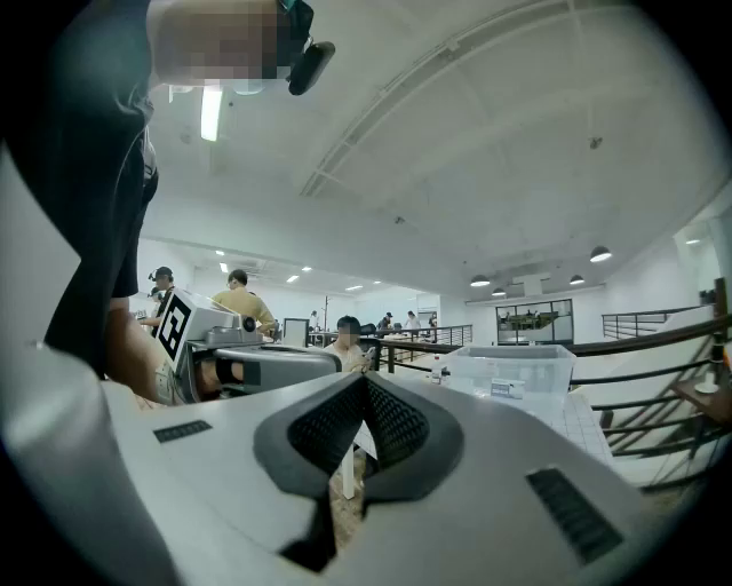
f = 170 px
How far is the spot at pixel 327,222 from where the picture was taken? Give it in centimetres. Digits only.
311
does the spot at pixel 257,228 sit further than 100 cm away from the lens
Yes.
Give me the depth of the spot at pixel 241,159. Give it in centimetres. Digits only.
196
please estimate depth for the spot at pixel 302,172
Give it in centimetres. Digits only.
226
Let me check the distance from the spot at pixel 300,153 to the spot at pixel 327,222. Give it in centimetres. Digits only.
130
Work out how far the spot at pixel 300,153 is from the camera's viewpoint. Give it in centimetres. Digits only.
208
